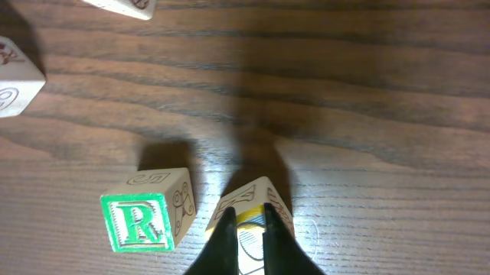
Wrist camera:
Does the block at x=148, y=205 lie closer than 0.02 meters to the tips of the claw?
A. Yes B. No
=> B
